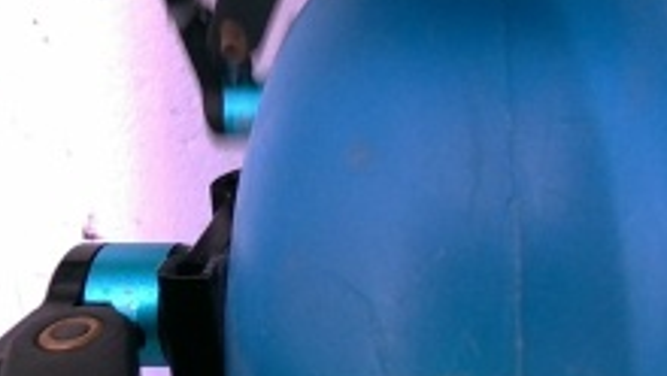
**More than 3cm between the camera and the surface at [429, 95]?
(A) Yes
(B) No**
A

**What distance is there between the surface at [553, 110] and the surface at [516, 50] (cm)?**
0.8cm.

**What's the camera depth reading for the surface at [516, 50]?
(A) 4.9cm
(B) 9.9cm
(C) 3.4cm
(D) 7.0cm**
D

